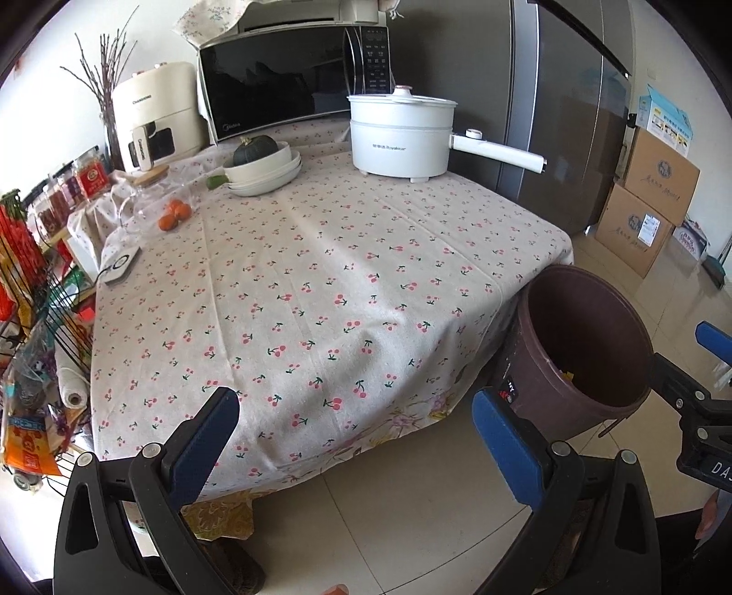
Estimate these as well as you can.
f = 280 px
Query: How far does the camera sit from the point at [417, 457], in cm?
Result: 46.8
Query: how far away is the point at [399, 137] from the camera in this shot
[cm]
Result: 47.2
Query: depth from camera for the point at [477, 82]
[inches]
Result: 19.5
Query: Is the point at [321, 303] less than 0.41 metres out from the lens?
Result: yes
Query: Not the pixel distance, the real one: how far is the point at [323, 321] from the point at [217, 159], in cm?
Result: 56.8
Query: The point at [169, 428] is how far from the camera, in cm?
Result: 21.2
